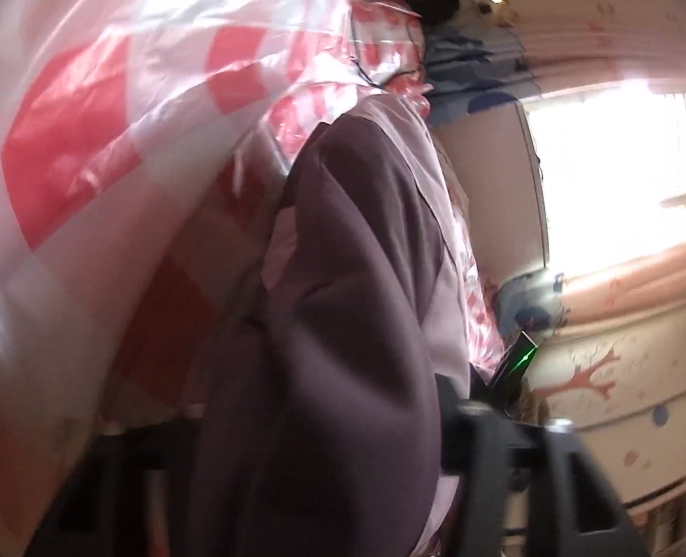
* **range offset the spot at pixel x=545, y=247 behind the spot at pixel x=216, y=85 (cm):** 113
* **the spot at pixel x=317, y=52 depth (cm):** 28
* **distance from camera to the spot at pixel x=206, y=41 (cm):** 10
